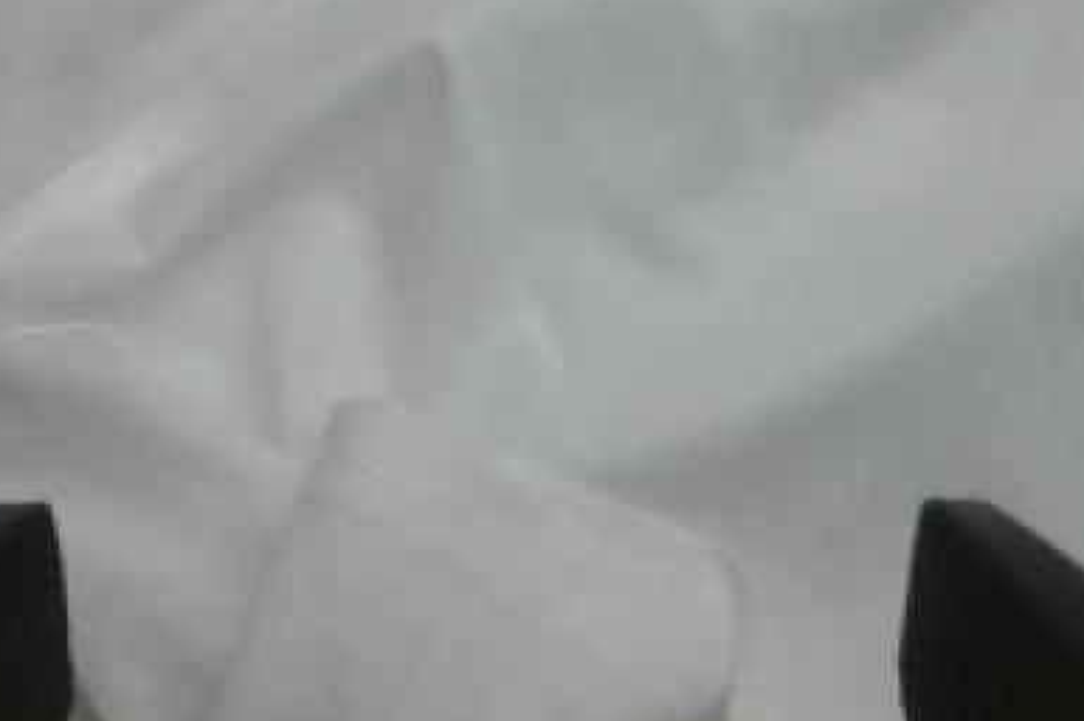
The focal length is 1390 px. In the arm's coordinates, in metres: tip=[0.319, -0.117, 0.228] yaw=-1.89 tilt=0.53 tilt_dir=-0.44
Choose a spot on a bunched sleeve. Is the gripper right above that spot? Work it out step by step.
Bunched sleeve: at (443, 666)
Going straight down, the gripper lands at: (452, 530)
Error right in the image ≈ -0.002 m
Error up in the image ≈ -0.021 m
Image right, in the arm's axes = (cos(yaw), sin(yaw)) = (cos(-1.89), sin(-1.89)) = (-0.314, -0.949)
Image up, in the arm's axes = (-sin(yaw), cos(yaw)) = (0.949, -0.314)
Move = error right × image right + error up × image up = -0.002 × (-0.314, -0.949) + (-0.021) × (0.949, -0.314) = (-0.019, 0.008) m
Target = tip + move = (0.319, -0.117) + (-0.019, 0.008) = (0.300, -0.109) m
Distance to move = √((-0.019)² + 0.008²) = 0.021 m
Lined up (within 0.02 m)? 0.021 ≥ 0.02, so no
